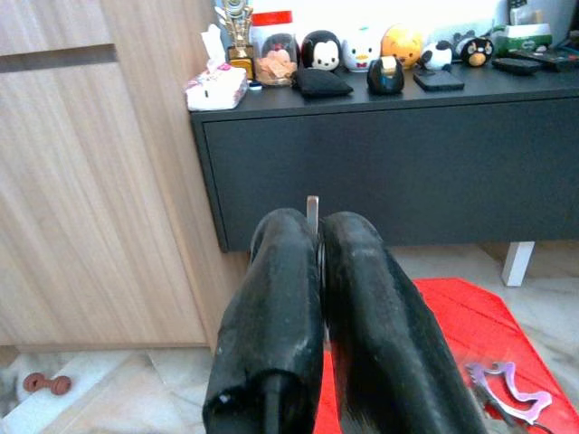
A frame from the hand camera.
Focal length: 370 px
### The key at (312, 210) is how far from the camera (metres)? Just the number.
0.107

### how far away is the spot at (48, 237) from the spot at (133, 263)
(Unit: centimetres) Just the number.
16.0

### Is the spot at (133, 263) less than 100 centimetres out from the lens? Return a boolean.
true

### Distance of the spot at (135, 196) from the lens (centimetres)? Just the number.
61.7

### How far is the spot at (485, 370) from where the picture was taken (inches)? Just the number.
12.3

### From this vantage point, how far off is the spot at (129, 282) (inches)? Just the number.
28.6

